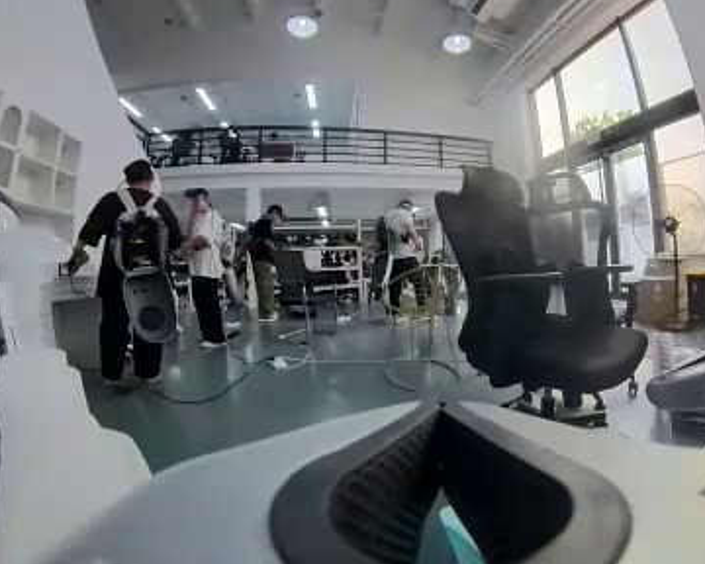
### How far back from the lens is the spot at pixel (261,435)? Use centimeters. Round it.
132 cm

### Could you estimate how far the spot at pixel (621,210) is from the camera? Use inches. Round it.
118 in

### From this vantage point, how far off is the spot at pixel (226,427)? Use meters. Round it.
1.40 m

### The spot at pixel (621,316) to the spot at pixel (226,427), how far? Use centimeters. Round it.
201 cm

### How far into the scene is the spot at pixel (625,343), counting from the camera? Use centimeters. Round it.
65 cm

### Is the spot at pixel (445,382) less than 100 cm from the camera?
No

